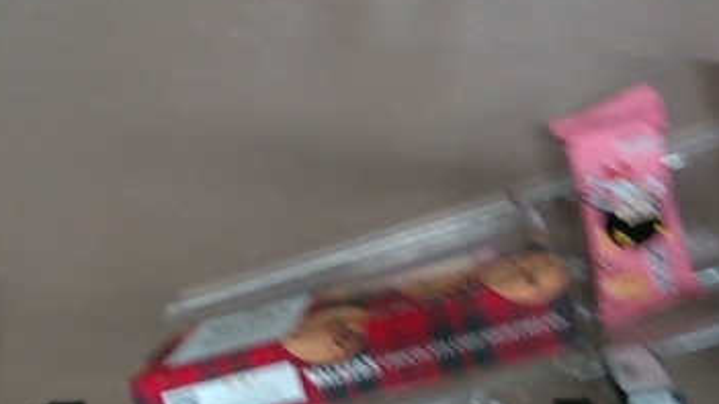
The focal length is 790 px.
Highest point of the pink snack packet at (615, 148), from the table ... 6.7 cm
